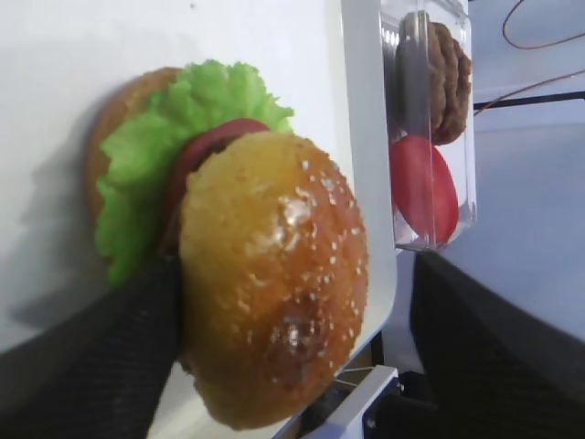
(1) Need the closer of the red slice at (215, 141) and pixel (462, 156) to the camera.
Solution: The red slice at (215, 141).
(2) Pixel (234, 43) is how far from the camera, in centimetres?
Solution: Pixel (234, 43) sits about 20.8 centimetres away.
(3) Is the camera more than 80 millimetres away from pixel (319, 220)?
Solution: yes
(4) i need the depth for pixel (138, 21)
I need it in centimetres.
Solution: It's 16.5 centimetres away.
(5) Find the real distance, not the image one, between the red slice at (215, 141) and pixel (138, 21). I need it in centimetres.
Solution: I get 6.1 centimetres.
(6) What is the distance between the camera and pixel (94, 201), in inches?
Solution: Estimated at 5.5 inches.
